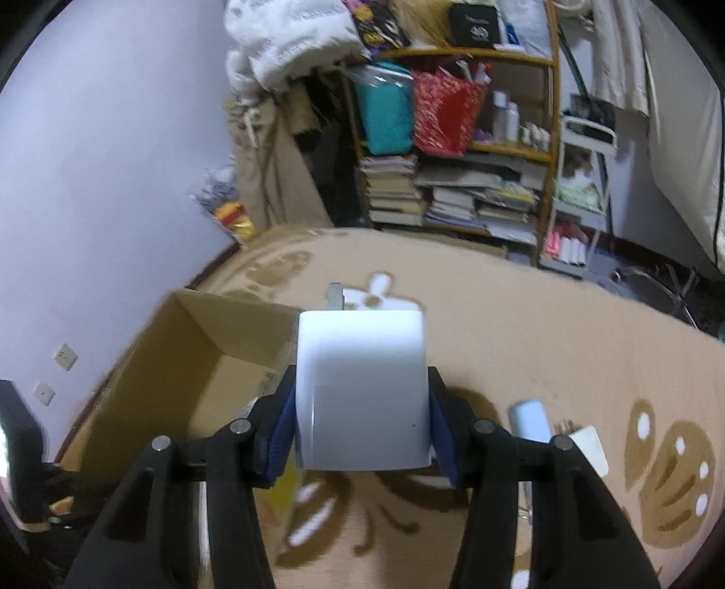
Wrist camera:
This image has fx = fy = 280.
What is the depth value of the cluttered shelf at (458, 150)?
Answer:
692 mm.
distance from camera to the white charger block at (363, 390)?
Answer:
97 mm.
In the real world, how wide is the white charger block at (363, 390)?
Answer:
49 mm.
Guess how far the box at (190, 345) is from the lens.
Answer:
233 mm.
